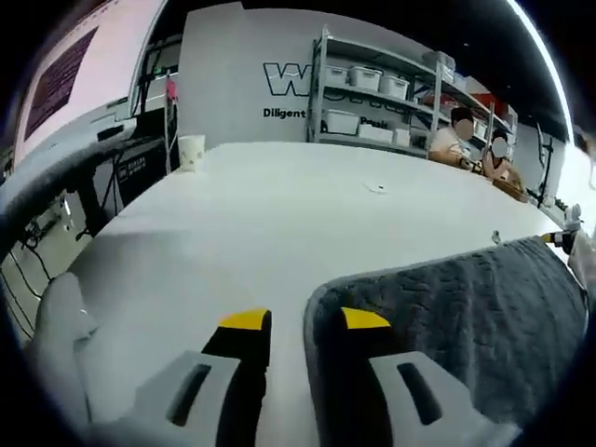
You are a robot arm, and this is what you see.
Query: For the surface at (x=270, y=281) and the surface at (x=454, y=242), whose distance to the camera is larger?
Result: The surface at (x=454, y=242)
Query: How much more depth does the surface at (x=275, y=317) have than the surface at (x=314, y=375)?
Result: 3.7 cm
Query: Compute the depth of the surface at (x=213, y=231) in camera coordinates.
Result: 20.6 cm
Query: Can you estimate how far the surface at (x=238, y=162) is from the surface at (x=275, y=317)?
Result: 44.7 cm
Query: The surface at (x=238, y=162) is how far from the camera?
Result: 48.1 cm
